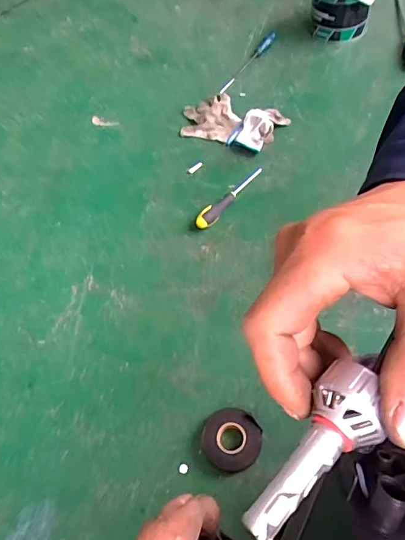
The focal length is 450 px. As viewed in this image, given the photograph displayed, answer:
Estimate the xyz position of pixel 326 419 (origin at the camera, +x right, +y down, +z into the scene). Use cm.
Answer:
(5.0, 6.0, 18.2)

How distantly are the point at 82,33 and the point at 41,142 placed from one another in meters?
0.42

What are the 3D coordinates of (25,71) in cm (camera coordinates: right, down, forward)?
(-48.5, -54.5, 123.8)

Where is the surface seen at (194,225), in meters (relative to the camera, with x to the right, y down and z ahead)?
(-0.016, -0.092, 0.930)

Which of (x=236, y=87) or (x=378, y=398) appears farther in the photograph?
(x=236, y=87)

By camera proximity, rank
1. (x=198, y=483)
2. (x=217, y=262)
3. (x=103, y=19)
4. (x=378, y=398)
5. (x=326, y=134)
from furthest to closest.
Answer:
(x=103, y=19) → (x=326, y=134) → (x=217, y=262) → (x=198, y=483) → (x=378, y=398)

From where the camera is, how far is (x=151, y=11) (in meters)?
1.28

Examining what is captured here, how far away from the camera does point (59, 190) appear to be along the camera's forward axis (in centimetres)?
102.4

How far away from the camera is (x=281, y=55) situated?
1.20m

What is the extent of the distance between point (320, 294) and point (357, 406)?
0.05 m

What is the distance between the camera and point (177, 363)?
786 mm

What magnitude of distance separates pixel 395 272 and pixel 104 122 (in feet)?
3.46

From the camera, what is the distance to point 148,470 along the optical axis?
0.70 metres

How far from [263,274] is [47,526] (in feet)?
1.73

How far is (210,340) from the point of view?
2.603 feet

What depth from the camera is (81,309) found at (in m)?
0.86

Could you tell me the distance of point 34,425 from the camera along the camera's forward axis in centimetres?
74.4

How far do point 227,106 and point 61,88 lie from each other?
466mm

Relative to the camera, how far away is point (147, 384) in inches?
30.21

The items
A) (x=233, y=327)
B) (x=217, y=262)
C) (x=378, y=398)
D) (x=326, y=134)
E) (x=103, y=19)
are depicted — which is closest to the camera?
(x=378, y=398)

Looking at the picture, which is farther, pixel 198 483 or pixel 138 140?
pixel 138 140

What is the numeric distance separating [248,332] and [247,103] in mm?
981

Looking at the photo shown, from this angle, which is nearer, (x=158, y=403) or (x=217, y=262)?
(x=158, y=403)
